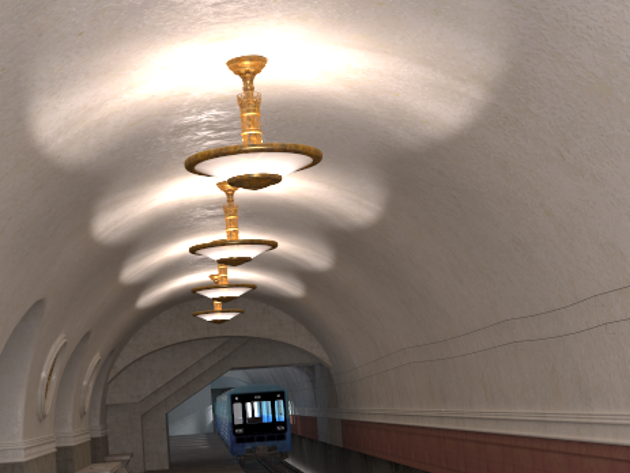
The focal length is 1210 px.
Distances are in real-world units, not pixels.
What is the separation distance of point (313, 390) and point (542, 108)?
26.8 meters

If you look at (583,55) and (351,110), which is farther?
(351,110)

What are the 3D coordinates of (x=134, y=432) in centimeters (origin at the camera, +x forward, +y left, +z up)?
(2885, 438, -476)

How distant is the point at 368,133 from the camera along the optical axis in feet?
35.2

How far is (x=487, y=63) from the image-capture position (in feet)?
26.2

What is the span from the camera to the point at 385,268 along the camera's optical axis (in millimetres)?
15998

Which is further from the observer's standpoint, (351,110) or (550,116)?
(351,110)

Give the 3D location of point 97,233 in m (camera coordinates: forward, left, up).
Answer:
(13.43, 2.43, 0.04)

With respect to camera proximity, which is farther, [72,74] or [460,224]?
[460,224]

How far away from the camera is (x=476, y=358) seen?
14.2 metres

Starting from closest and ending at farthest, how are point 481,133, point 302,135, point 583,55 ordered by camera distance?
point 583,55 → point 481,133 → point 302,135

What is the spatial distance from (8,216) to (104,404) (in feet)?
60.9

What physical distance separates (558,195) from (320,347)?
62.5 feet

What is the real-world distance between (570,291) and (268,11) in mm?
3874

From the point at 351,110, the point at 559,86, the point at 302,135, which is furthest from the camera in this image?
the point at 302,135

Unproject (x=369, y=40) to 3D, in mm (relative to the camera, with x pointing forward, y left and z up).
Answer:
(8308, -366, 1330)

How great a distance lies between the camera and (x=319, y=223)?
1573 cm

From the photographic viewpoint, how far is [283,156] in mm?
8518

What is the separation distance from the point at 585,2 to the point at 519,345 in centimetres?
624

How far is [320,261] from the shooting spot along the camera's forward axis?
61.2 ft

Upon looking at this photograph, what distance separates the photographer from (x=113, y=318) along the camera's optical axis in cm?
2151

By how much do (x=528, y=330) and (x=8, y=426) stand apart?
6.80 metres

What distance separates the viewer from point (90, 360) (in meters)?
21.9
